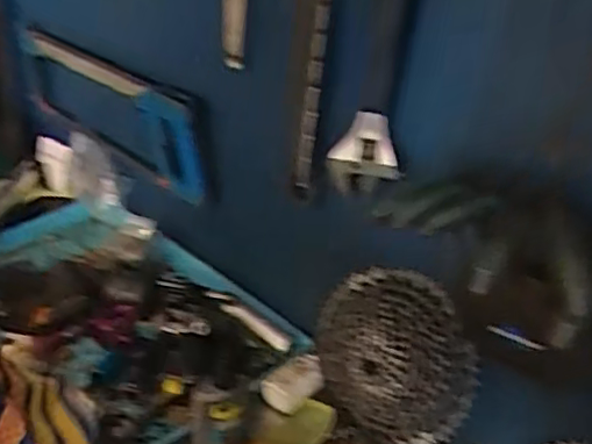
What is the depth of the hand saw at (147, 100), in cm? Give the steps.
Endpoints: (19, 44), (204, 160)
True size ≈ 29.7 cm
Size in pixels = √((204 − 19)² + (160 − 44)²) = 218 px
Focal length ≈ 700 px
Depth = focal length × true size ÷ size in pixels = 700 × 29.7 ÷ 218 = 95.4 cm
